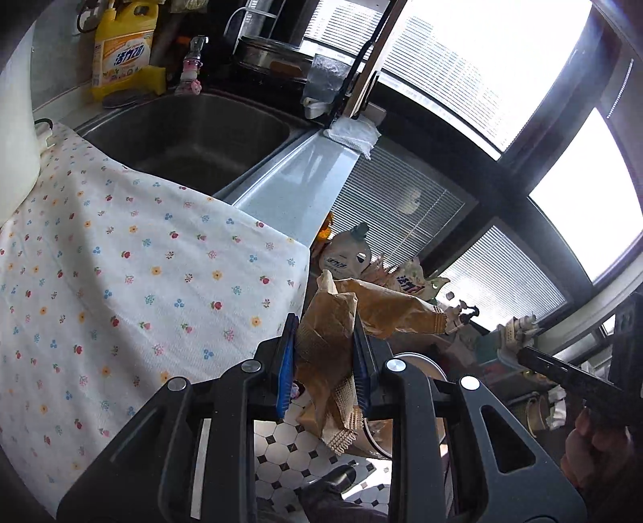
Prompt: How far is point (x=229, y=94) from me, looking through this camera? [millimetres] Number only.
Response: 411

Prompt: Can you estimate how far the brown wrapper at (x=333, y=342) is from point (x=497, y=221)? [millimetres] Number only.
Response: 820

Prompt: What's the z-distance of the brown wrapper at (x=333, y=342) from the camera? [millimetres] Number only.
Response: 103

